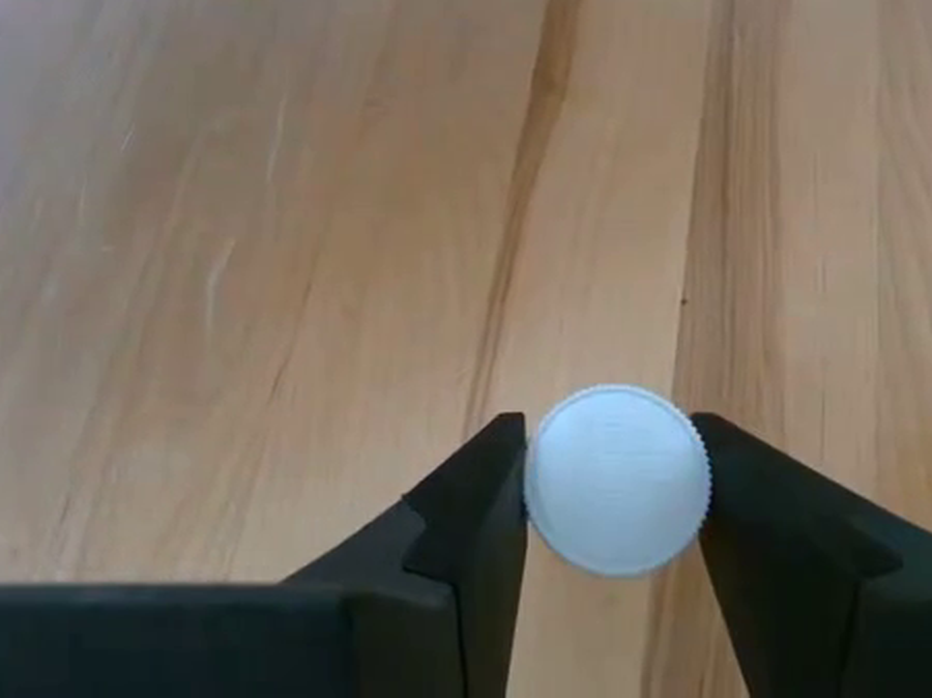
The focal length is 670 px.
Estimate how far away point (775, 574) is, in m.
0.07
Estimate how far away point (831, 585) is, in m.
0.06
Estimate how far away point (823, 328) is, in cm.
16.3
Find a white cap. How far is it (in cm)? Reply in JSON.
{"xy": [618, 460], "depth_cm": 8.8}
